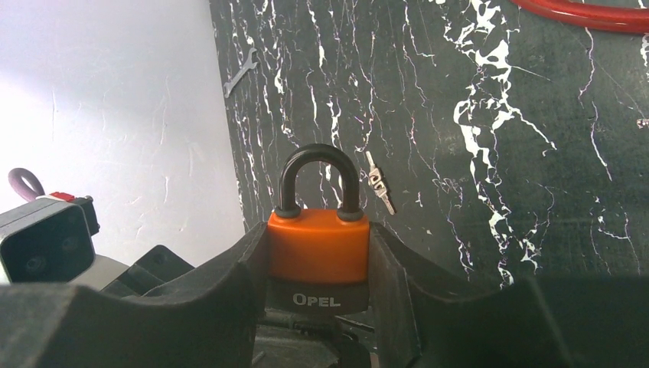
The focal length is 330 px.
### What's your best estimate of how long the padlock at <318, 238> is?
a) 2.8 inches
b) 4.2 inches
a)

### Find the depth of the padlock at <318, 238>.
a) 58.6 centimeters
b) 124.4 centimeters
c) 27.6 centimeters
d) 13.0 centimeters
d)

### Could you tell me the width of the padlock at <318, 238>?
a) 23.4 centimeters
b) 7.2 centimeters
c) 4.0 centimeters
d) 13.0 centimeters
c)

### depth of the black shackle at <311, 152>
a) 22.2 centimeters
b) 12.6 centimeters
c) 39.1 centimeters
b)

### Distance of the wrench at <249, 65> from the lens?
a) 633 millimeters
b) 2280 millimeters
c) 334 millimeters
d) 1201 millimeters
a)

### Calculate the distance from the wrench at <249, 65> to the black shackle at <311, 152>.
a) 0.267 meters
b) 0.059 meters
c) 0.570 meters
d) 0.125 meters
c)

